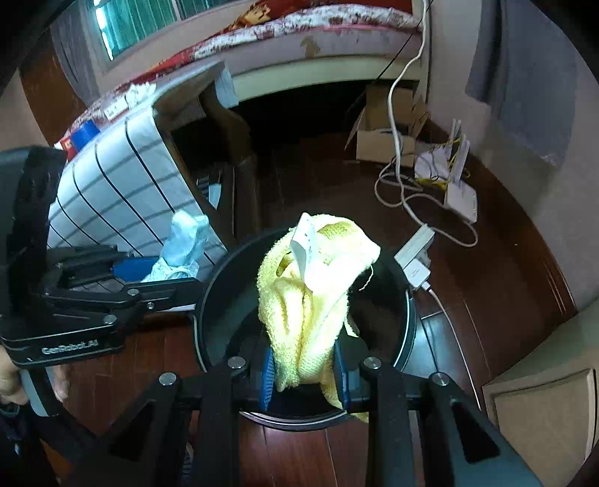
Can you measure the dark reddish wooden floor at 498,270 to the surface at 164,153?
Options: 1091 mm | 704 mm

704 mm

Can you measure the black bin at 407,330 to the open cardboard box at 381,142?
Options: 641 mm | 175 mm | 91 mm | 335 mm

641 mm

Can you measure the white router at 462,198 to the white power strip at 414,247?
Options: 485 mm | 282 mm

282 mm

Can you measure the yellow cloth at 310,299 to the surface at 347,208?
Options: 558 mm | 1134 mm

558 mm

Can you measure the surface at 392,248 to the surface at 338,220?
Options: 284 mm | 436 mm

436 mm

